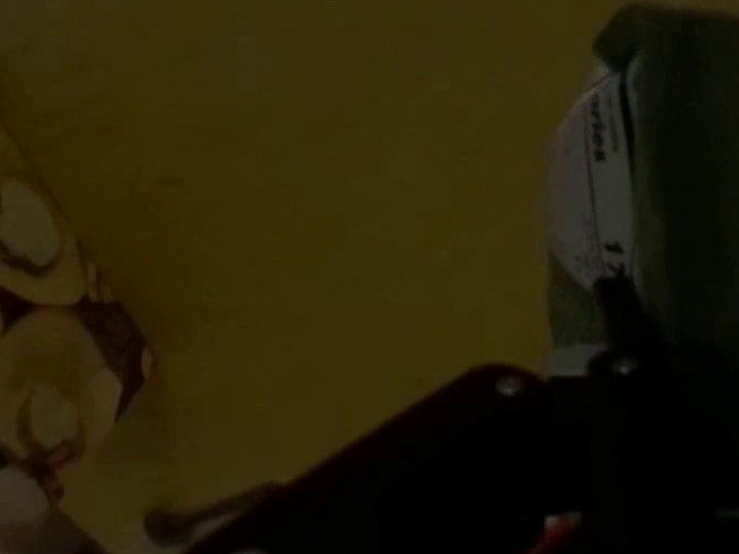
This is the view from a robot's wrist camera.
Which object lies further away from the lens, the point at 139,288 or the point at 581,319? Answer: point at 139,288
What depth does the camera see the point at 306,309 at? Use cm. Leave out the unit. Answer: 49.0
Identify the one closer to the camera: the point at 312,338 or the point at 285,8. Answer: point at 285,8
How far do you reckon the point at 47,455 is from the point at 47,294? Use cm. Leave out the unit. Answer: 8.6
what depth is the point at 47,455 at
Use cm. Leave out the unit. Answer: 45.0
